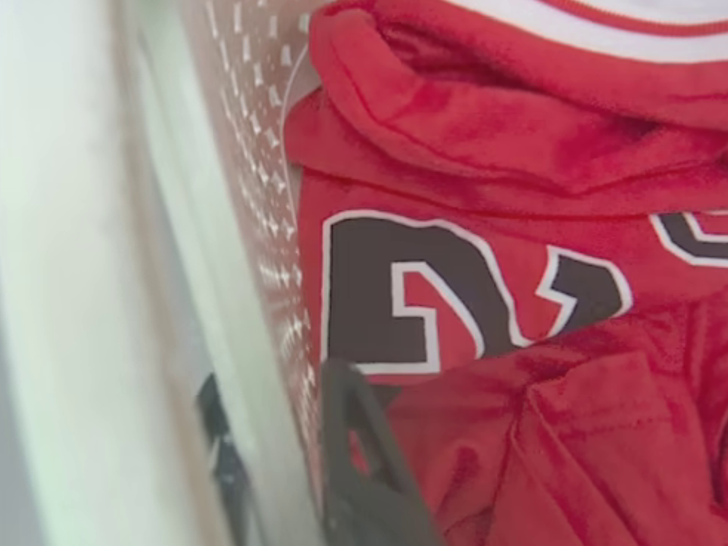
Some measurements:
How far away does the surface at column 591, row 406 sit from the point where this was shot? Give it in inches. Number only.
7.6
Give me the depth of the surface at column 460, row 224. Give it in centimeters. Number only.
20.7
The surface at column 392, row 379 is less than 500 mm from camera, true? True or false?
true
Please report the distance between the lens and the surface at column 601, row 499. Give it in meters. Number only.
0.186
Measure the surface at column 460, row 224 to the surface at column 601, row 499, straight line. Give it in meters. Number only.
0.081
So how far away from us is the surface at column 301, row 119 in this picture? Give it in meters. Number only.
0.209
